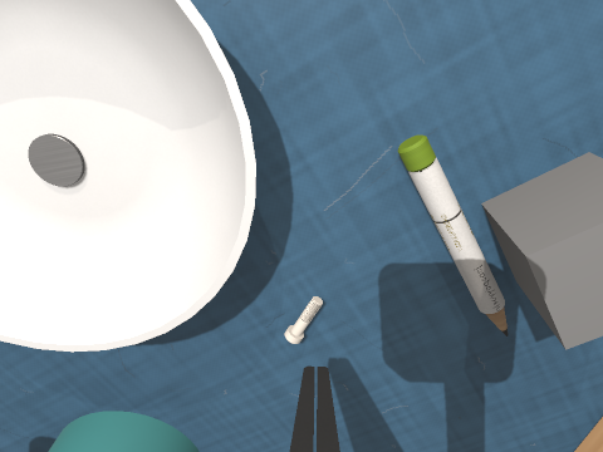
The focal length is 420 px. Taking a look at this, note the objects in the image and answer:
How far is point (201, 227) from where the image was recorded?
0.491 ft

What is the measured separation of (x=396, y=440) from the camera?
0.697 feet

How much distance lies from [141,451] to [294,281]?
0.363 feet

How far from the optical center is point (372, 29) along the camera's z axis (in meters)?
0.13

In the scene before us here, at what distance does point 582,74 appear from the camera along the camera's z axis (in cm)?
13.4

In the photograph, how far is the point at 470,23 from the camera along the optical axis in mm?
129

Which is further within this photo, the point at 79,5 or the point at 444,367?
the point at 444,367

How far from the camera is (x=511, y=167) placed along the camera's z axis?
14.8 cm

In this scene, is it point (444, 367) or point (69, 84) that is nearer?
point (69, 84)

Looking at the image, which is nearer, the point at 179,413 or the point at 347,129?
the point at 347,129

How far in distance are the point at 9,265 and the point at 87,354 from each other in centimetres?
5.8

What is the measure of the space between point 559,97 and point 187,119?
124 millimetres

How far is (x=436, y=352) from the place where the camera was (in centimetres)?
18.6

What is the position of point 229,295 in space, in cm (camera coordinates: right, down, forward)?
(-3.0, 2.9, 18.0)

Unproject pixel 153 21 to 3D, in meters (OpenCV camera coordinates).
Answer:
(-0.042, -0.058, 0.122)

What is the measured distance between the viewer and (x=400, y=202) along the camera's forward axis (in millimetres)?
157

